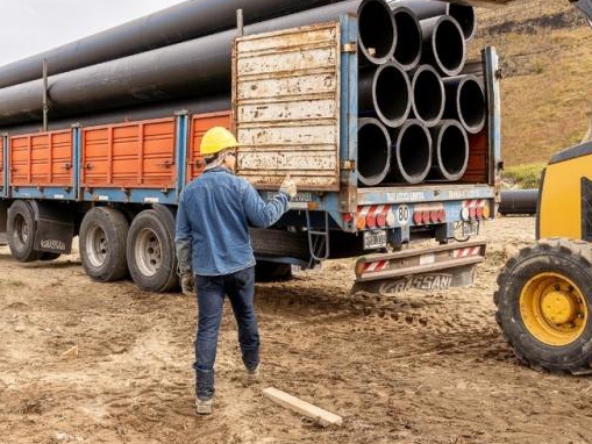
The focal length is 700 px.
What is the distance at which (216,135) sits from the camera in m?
4.55

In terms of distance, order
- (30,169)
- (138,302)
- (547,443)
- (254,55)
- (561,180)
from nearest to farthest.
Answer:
(547,443) → (561,180) → (254,55) → (138,302) → (30,169)

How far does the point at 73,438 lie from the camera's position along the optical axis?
154 inches

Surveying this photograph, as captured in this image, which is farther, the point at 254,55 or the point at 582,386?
the point at 254,55

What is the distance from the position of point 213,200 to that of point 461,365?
2.29m

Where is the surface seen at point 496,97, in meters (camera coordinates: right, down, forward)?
(2.10, -1.31, 7.28)

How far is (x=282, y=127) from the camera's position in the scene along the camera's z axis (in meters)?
6.34

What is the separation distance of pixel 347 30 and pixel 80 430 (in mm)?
3743

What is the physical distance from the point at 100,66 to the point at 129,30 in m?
0.72

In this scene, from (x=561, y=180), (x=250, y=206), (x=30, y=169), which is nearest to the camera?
(x=250, y=206)

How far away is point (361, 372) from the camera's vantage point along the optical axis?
5.13 metres

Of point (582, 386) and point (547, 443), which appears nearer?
point (547, 443)

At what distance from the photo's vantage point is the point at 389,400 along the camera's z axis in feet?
14.6

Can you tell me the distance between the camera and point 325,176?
237 inches

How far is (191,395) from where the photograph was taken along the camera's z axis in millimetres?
4677

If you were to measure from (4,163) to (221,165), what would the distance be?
8.26 m

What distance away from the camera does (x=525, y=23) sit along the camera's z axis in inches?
1296

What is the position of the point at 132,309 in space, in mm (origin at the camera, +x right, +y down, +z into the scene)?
(-1790, 954, 7598)

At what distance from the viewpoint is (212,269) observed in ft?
14.3

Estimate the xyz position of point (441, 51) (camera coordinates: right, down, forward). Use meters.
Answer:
(1.48, -1.74, 7.04)

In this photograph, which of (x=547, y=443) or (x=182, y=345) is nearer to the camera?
(x=547, y=443)

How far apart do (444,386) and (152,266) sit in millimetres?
4809

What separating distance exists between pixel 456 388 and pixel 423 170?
2.70 metres
